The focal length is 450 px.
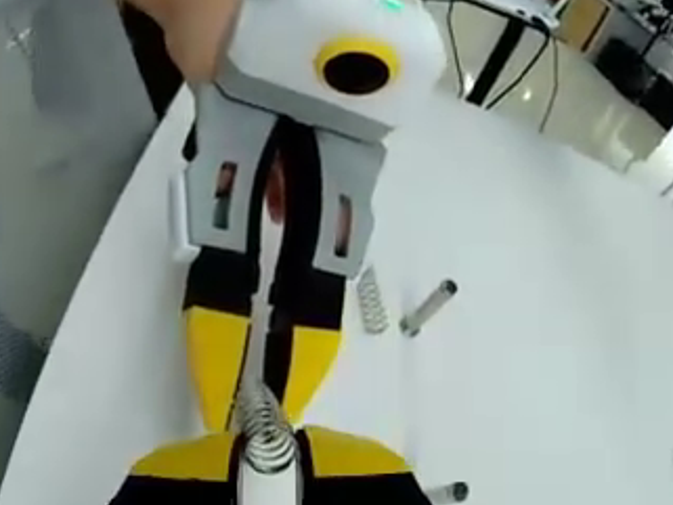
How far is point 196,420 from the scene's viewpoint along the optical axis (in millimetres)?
229

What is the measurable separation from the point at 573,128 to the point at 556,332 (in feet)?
9.303

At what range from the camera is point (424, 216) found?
395 millimetres

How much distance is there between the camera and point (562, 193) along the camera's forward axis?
1.703ft

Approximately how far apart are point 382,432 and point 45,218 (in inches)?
10.53

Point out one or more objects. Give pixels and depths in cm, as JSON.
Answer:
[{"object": "loose spring", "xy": [367, 298], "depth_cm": 31.5}]

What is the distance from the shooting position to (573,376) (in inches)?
13.68

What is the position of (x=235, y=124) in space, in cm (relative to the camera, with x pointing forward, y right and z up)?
(15.8, -3.7, 4.8)

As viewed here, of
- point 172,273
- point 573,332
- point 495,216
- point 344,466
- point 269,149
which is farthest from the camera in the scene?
point 495,216

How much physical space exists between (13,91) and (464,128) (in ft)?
1.567

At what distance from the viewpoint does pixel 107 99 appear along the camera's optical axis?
0.974ft

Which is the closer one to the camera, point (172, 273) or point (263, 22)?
point (263, 22)

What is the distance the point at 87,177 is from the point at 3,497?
0.233 meters

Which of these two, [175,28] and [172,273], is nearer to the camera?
[175,28]

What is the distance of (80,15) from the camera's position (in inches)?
9.67

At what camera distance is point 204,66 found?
7.11 inches

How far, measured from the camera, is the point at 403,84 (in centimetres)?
14.1

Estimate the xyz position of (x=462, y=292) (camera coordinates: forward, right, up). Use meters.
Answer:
(0.357, 0.105, -0.033)
